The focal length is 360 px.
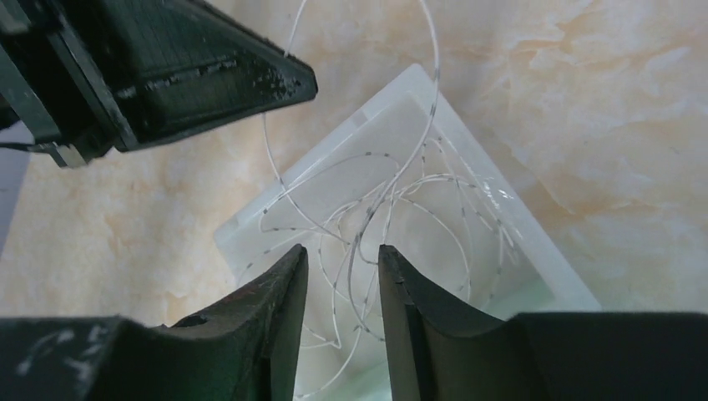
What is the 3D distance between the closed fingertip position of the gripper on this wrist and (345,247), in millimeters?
102

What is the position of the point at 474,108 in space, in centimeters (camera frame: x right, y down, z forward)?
(7.4, -5.8, 22.0)

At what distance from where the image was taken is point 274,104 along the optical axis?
16.3cm

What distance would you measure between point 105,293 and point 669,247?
1.516ft

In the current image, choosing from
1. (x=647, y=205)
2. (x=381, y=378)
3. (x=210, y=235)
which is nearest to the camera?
(x=647, y=205)

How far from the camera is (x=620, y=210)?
0.606ft

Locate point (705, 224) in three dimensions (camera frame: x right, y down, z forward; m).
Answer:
(0.167, 0.010, 0.170)

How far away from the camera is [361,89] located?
25.5 centimetres

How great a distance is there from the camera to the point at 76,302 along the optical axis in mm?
393

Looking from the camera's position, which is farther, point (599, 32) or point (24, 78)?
point (599, 32)

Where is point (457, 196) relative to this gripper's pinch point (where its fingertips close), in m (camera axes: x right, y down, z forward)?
(0.066, -0.024, 0.069)

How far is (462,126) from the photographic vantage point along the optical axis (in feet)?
0.48

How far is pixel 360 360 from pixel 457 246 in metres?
0.10

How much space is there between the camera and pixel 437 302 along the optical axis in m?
0.09

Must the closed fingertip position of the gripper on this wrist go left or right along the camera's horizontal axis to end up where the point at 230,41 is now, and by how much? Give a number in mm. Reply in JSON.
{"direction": "left", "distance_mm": 45}

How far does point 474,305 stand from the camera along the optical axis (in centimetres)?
21.1

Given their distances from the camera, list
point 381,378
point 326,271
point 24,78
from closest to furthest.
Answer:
point 24,78 < point 381,378 < point 326,271

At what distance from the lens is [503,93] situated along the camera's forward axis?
0.21 metres

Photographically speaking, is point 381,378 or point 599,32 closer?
point 599,32

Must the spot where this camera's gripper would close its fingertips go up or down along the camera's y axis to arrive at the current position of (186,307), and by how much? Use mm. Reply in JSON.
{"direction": "down", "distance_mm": 71}

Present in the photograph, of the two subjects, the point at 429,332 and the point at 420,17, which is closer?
the point at 429,332

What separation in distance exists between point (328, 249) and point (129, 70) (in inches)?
6.29

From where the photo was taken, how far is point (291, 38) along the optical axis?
284 mm

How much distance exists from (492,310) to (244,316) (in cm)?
17.0

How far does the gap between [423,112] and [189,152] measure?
0.812 ft

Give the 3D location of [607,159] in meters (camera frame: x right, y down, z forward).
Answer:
(0.134, -0.023, 0.188)

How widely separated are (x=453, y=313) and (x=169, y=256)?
31.9 centimetres
